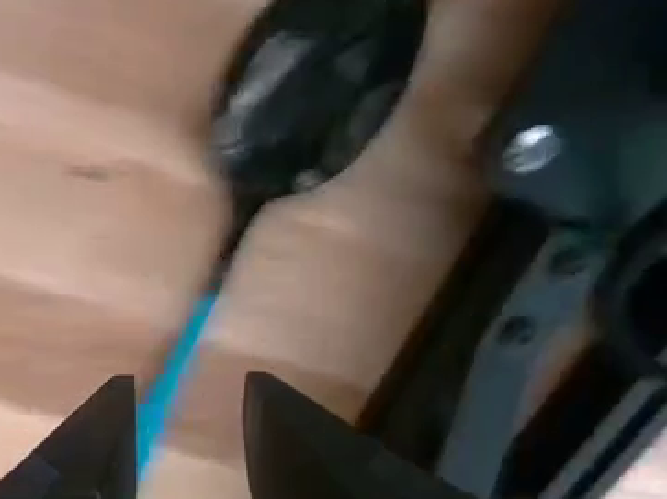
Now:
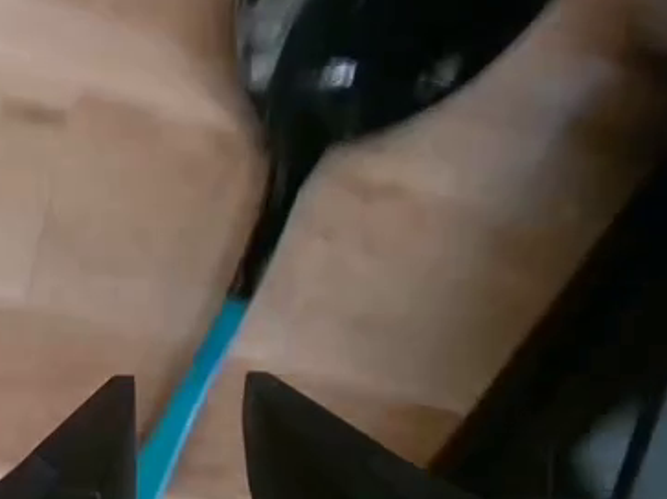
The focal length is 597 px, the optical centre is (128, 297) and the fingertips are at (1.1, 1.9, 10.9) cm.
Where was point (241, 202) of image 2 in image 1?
[212, 233]
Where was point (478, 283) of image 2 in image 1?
[372, 295]
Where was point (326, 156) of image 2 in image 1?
[266, 205]
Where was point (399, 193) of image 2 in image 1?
[313, 231]
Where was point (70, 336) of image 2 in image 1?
[96, 317]
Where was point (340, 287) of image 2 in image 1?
[277, 291]
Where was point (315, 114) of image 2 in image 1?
[266, 176]
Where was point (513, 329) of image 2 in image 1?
[401, 328]
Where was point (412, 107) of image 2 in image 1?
[329, 175]
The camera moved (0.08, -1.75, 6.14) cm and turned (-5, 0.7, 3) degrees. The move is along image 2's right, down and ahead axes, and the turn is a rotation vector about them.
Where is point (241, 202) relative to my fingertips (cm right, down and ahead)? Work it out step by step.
In image 1: (212, 233)
Lens distortion: small
Without the rotation = (212, 233) rotated by (5, -0.7, -3) degrees = (201, 176)
Parallax in x = 201 − 241 = -40 px
Pixels from centre = 201 − 128 = 73 px
Depth = (focal length × move right − pixels from centre × move ahead) ÷ parallax = (597 × 0.08 − 73 × 6.14) ÷ (-40) = (47.76 − 448.22) ÷ (-40) = -400.46 ÷ (-40) = 10.0 cm
Right of the camera = (x − centre x) × depth ÷ focal length = (241 − 128) × 10.0 ÷ 597 = 1.9 cm
Down from the camera = (y − centre y) × depth ÷ focal length = (202 − 297) × 10.0 ÷ 597 = -1.6 cm
Offset = (right, down, depth) − fingertips = (1.9, -1.6, 10.0) − (1.1, 1.9, 10.9) = (0.8, -3.5, -0.9) cm
Between the fingers? no
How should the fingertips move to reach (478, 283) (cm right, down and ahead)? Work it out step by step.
In image 1: (372, 295)
Lens distortion: small
Without the rotation = (372, 295) rotated by (5, -0.7, -3) degrees = (363, 230)
Parallax in x = 363 − 478 = -115 px
Pixels from centre = 363 − 128 = 235 px
Depth = (focal length × move right − pixels from centre × move ahead) ÷ parallax = (597 × 0.08 − 235 × 6.14) ÷ (-115) = (47.76 − 1442.9) ÷ (-115) = -1395.14 ÷ (-115) = 12.1 cm
Right of the camera = (x − centre x) × depth ÷ focal length = (478 − 128) × 12.1 ÷ 597 = 7.1 cm
Down from the camera = (y − centre y) × depth ÷ focal length = (283 − 297) × 12.1 ÷ 597 = -0.3 cm
Offset = (right, down, depth) − fingertips = (7.1, -0.3, 12.1) − (1.1, 1.9, 10.9) = (6.0, -2.2, 1.2) cm
Between the fingers? no
